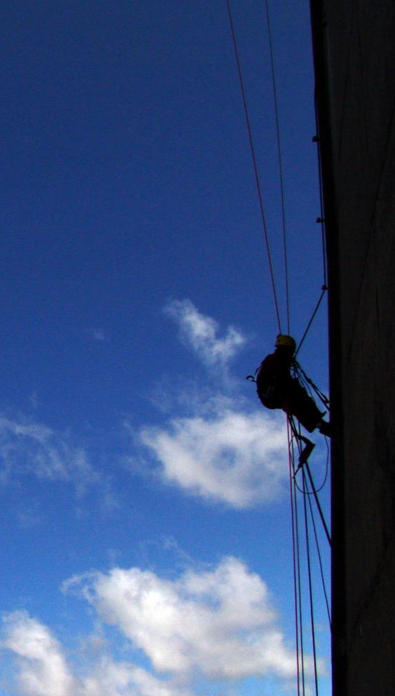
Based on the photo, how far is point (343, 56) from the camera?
630 cm

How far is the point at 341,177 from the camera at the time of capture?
6.55 m

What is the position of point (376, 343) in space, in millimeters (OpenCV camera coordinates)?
(1072, -25, 4494)

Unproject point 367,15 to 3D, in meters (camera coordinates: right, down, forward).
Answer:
(1.07, -2.10, 4.75)

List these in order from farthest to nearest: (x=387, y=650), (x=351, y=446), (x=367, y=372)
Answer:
(x=351, y=446) > (x=367, y=372) > (x=387, y=650)

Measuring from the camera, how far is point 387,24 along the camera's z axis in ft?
12.9

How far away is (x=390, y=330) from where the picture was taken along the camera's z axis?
13.2ft

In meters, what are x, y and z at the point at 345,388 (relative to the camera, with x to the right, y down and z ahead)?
(1.21, 0.33, 6.15)

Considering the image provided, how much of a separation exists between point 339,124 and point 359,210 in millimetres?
1800

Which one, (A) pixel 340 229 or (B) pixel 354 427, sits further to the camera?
(A) pixel 340 229

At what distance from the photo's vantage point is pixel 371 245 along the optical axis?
4.71 metres

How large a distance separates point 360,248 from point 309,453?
361 cm

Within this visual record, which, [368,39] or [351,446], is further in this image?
[351,446]

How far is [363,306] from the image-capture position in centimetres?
515

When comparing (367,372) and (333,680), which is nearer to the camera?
(367,372)

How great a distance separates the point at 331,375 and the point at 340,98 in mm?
2464

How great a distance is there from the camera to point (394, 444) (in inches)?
151

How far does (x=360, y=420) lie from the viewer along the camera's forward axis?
5260 mm

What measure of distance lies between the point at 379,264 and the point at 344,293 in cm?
194

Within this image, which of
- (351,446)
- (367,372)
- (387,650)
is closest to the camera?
(387,650)

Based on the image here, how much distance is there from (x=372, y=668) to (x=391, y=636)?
2.66ft

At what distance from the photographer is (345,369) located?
6.13 meters

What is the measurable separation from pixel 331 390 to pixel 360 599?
77.9 inches
